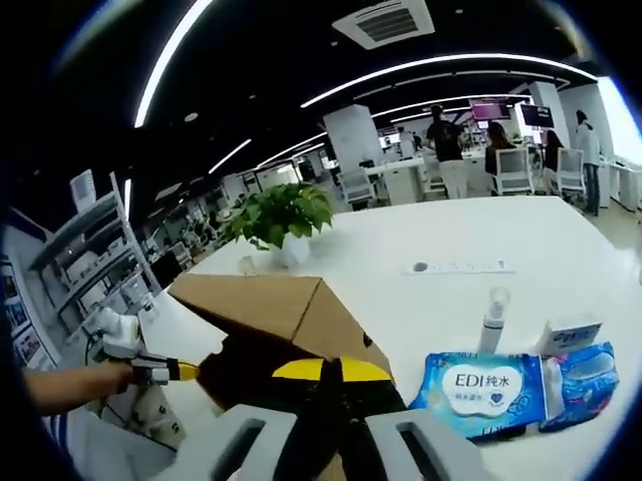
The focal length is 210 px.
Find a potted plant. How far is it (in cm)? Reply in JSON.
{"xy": [277, 219], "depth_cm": 65.8}
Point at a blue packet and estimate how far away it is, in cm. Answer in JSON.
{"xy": [485, 395], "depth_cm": 15.8}
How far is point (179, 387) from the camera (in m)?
0.347
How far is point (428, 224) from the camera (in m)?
0.707
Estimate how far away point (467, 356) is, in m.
0.217
